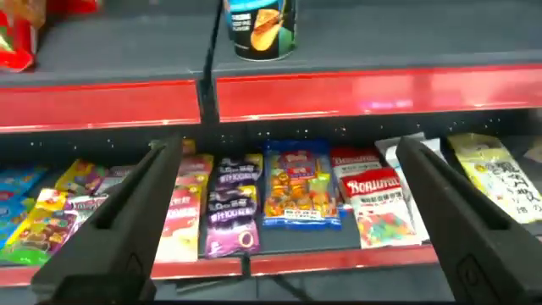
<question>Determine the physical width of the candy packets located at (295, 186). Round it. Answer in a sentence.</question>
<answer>It measures about 16 centimetres.</answer>
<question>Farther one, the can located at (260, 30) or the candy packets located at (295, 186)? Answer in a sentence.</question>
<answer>The candy packets are the farther one.</answer>
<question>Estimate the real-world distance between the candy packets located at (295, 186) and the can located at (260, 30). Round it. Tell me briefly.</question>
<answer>~41 centimetres</answer>
